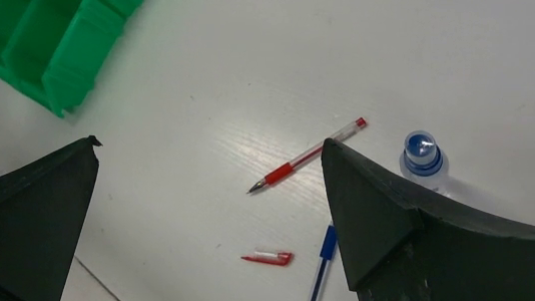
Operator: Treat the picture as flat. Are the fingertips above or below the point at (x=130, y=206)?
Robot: Above
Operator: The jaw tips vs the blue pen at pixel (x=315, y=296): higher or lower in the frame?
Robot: Higher
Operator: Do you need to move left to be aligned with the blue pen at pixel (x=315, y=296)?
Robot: No
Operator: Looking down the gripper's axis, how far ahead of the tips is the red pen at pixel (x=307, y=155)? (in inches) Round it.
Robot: 5 inches
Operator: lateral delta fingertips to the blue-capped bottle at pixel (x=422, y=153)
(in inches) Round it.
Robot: Right: 5 inches
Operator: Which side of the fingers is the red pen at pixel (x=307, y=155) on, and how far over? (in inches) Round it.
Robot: Right: 3 inches
